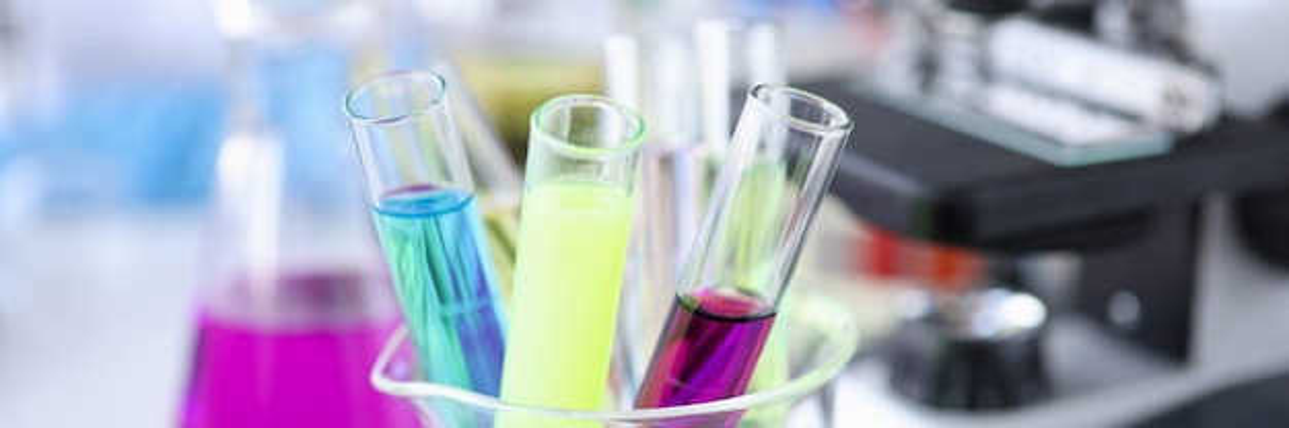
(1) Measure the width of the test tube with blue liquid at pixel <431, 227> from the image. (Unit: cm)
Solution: 1.5 cm
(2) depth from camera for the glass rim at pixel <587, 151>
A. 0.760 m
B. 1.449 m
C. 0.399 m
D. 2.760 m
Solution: C
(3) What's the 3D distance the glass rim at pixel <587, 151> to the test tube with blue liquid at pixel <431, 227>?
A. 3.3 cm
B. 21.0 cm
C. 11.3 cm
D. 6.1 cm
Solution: A
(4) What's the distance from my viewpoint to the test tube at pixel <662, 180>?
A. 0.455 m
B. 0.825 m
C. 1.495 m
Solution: A
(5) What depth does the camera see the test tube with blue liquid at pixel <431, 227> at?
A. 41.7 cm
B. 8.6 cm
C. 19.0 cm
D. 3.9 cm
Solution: A
